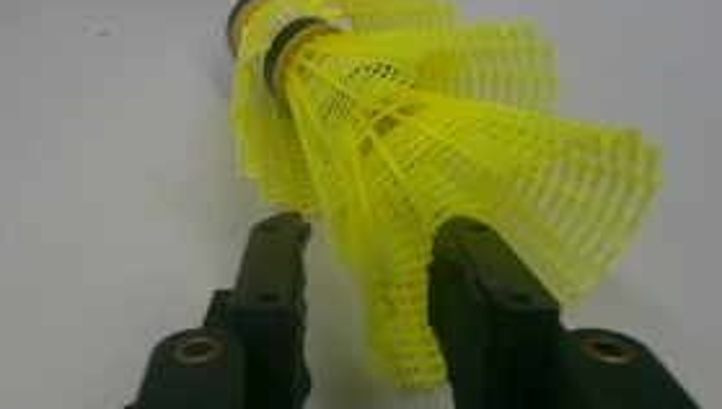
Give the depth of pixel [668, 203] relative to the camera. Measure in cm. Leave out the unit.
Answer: 16.8
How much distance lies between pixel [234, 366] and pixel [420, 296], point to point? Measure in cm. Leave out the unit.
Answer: 4.6
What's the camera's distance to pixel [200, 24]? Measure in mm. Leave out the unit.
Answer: 204
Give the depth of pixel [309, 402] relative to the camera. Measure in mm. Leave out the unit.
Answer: 122
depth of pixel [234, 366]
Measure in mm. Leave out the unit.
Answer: 65
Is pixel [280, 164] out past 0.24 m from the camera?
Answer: No
